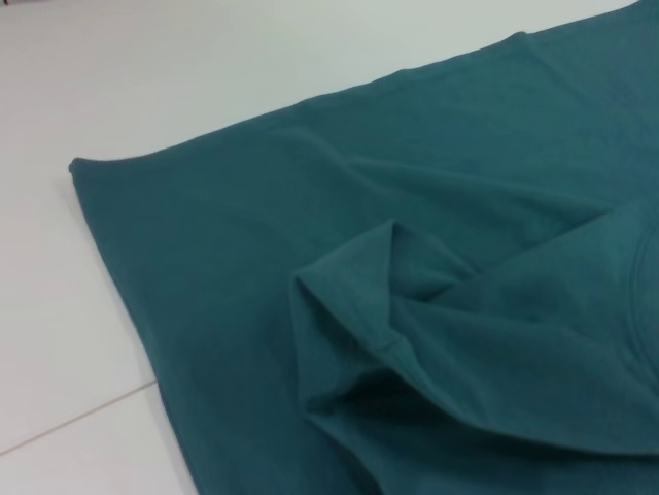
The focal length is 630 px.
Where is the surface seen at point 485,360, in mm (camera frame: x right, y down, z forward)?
(78, 52, 304)

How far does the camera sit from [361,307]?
25.1 centimetres

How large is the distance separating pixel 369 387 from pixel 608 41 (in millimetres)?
404

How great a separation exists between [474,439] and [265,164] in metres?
0.249

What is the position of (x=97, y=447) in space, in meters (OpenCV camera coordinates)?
(-0.105, 0.091, 0.295)

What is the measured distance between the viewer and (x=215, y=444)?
289mm

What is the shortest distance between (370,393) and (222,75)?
361mm

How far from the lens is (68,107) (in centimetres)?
54.1

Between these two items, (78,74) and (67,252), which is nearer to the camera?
(67,252)

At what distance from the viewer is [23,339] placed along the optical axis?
13.70 inches

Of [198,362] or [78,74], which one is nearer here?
[198,362]

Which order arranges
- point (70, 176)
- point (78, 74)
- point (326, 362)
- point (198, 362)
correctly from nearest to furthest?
point (326, 362) < point (198, 362) < point (70, 176) < point (78, 74)

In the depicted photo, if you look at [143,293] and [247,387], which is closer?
[247,387]

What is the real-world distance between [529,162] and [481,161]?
31mm

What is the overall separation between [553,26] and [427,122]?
190 millimetres

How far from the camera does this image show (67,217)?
0.427 m

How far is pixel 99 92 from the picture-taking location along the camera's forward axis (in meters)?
0.557

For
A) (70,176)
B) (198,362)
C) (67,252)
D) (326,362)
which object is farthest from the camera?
(70,176)

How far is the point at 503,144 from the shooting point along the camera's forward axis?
438 millimetres

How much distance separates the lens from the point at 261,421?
0.295m

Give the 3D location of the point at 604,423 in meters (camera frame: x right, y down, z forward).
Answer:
(0.122, 0.074, 0.274)

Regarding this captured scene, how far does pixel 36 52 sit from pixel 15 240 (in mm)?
306

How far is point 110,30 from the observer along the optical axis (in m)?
0.658
